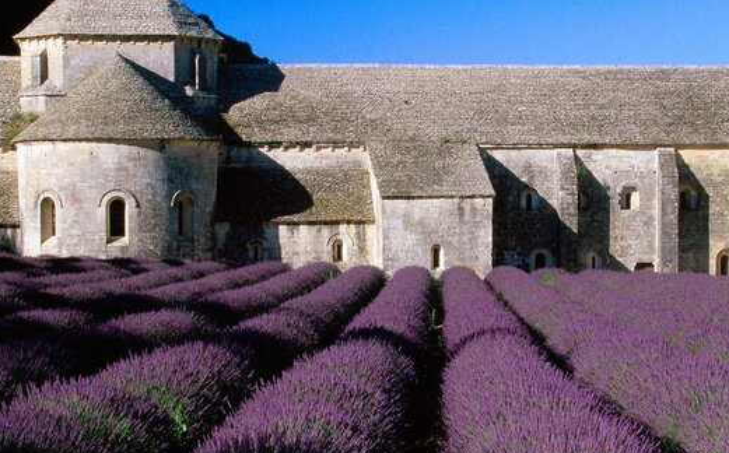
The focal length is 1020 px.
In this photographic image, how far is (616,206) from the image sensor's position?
1473 inches

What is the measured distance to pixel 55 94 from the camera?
1367 inches

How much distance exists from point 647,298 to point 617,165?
1871 cm

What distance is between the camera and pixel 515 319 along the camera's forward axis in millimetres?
14983

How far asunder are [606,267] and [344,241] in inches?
399

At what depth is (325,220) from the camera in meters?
34.0

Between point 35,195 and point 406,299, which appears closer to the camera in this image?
point 406,299

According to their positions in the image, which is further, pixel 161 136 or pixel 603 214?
pixel 603 214

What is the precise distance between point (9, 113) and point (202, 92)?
6818mm

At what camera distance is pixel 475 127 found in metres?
37.2

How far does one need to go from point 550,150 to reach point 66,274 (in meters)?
19.9

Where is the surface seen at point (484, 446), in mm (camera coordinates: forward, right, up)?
(6419, 759, -1391)

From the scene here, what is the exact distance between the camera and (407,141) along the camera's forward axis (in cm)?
3582

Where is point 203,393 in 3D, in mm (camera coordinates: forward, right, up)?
(8428, -1344, -1396)

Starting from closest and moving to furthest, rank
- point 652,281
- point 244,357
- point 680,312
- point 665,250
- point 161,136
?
1. point 244,357
2. point 680,312
3. point 652,281
4. point 161,136
5. point 665,250

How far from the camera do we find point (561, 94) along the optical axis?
39.3 m

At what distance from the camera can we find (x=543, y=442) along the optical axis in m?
5.97

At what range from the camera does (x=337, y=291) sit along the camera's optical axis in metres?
19.3

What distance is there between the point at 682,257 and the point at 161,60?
20.3 metres

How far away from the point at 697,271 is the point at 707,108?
6.42m

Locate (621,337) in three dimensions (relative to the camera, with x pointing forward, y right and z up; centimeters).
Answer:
(1159, 291, -126)

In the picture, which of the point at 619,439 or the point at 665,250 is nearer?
the point at 619,439

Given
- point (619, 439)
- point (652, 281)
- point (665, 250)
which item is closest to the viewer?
point (619, 439)
